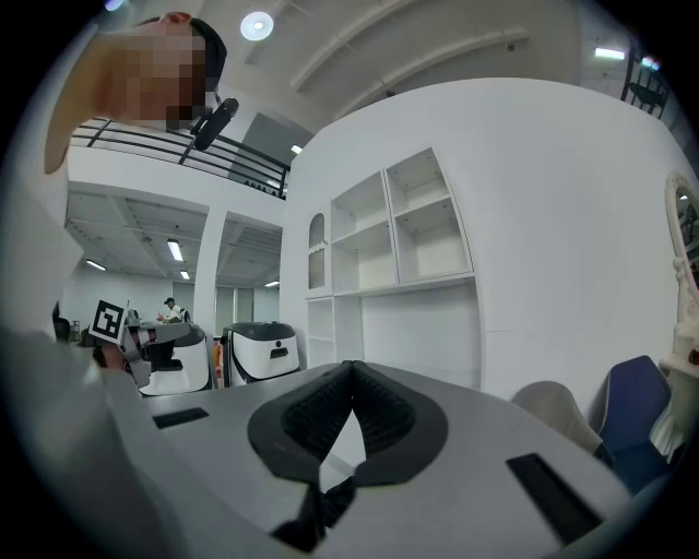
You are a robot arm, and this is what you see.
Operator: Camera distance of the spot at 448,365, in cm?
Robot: 68.8cm.
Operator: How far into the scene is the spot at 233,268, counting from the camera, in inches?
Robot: 156.9in.
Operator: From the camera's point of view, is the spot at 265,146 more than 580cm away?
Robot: No.
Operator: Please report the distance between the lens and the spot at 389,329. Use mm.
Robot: 940mm.
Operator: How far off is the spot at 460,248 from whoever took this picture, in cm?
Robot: 71.7cm.
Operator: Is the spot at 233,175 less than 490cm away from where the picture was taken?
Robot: Yes.
